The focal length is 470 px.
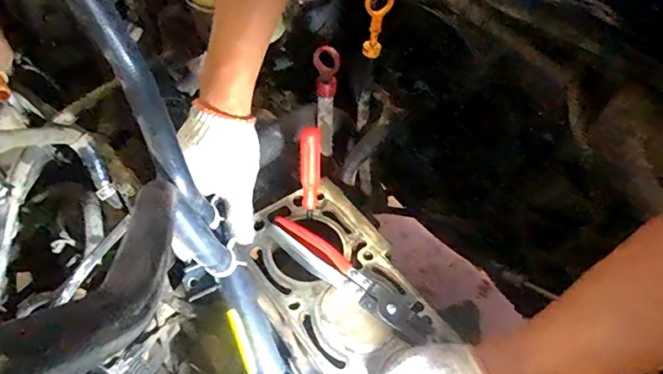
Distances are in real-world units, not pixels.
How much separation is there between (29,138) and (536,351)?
0.516 meters

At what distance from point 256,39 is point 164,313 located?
1.097 ft

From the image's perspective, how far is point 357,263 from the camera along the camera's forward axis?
53.0 centimetres

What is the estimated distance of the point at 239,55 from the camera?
0.443 m

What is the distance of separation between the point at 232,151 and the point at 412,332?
25.5cm

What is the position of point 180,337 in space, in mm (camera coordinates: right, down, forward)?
(-179, 177, 560)

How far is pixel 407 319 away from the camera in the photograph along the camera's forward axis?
1.609 feet

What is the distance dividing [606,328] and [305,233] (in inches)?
12.24

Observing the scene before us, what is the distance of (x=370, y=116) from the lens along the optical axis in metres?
0.597

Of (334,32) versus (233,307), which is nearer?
(233,307)

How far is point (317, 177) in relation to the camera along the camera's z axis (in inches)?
21.20

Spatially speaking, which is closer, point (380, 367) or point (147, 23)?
point (380, 367)

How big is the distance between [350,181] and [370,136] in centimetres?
6.6

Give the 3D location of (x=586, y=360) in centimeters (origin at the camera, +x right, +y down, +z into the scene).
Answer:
(17.3, 11.8, 32.6)

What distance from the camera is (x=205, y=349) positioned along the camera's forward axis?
1.828ft

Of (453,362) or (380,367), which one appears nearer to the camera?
(453,362)

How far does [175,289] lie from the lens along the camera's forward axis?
22.15 inches

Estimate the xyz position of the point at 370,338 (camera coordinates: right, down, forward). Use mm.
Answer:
(39, 152, 479)

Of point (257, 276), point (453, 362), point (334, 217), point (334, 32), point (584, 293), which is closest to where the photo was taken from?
point (584, 293)

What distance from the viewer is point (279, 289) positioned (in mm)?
517

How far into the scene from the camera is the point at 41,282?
621 mm

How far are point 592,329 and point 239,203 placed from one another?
30.9 cm

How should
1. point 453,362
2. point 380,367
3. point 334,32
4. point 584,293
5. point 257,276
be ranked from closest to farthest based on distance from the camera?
point 584,293 < point 453,362 < point 380,367 < point 257,276 < point 334,32
